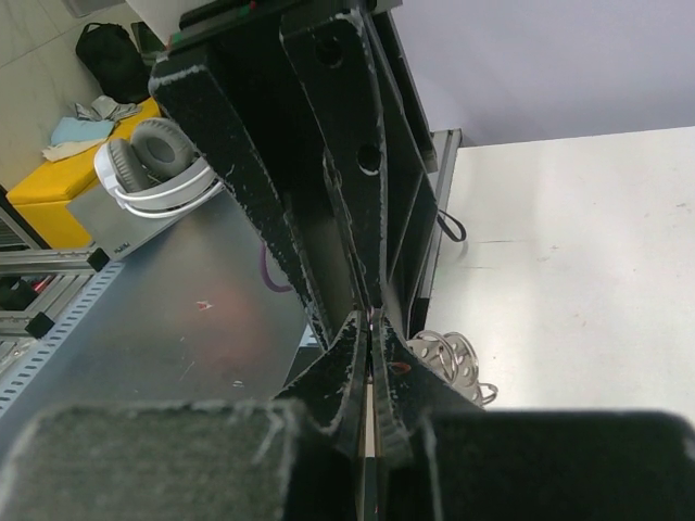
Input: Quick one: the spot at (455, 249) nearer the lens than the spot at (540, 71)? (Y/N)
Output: Y
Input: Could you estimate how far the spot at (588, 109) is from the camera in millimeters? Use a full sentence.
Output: The z-distance from the camera to the spot at (588, 109) is 650 mm.
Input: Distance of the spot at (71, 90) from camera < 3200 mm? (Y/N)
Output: Y
